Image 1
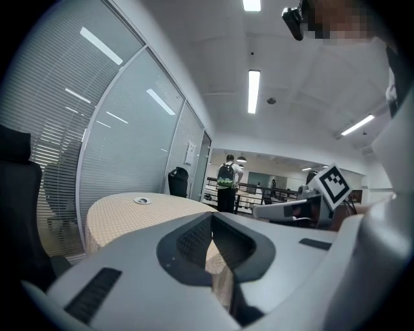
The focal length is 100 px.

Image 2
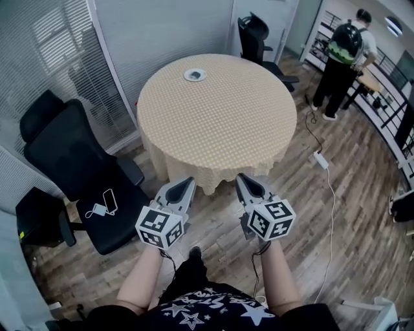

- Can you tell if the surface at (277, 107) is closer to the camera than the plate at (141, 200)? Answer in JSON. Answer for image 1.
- {"result": false}
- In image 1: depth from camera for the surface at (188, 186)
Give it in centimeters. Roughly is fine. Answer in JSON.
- {"result_cm": 215}
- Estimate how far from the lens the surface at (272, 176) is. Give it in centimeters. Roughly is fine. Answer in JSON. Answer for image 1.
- {"result_cm": 474}
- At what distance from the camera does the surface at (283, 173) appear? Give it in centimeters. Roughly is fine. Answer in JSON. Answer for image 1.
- {"result_cm": 459}
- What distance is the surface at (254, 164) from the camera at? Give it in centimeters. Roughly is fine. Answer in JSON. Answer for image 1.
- {"result_cm": 513}
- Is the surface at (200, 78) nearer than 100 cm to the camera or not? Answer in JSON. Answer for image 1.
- {"result": false}
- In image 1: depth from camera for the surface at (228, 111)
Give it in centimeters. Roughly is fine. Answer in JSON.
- {"result_cm": 329}
